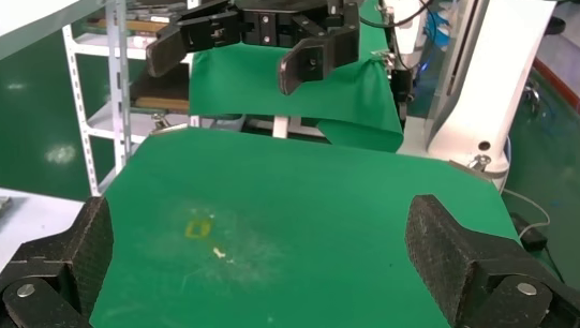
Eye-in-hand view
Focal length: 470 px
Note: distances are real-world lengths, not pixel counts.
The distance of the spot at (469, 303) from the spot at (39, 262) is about 4.4 in.
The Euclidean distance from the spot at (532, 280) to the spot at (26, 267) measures 4.7 in.
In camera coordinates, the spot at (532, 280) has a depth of 4.5 in.
